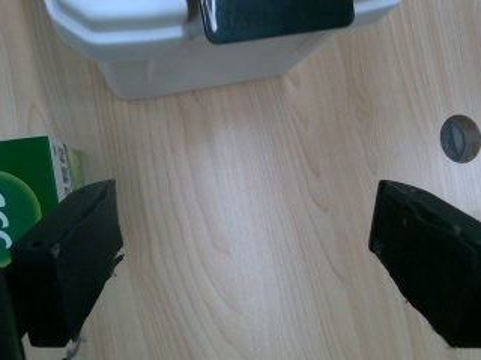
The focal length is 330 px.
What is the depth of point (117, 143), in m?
0.26
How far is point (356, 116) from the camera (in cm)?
30.6
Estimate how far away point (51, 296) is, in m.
0.07
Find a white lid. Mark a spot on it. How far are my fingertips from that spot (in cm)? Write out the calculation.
Where the fingertips would meet: pixel (244, 198), depth: about 11.2 cm
White lid: pixel (116, 29), depth: about 13.3 cm
Ahead = object depth - fingertip depth = 13.3 - 11.2 = 2.1 cm
Right of the fingertips: about -5.1 cm
Down from the fingertips: about -6.8 cm
Total distance = sqrt(ahead^2 + right^2 + down^2) = sqrt(2.1^2 + (-5.1)^2 + (-6.8)^2) = 8.8 cm
